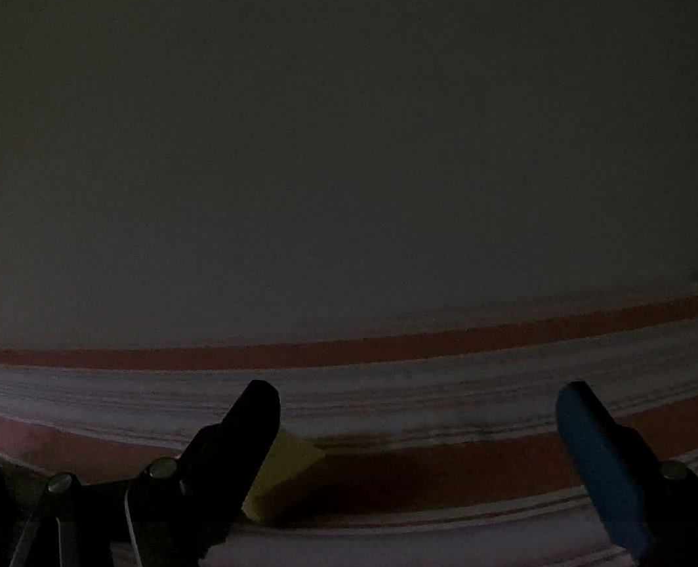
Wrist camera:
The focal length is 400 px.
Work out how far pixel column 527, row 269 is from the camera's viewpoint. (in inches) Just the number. 16
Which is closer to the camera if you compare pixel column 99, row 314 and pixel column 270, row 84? pixel column 270, row 84
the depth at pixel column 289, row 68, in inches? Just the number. 14
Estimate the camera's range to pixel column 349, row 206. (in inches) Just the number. 16
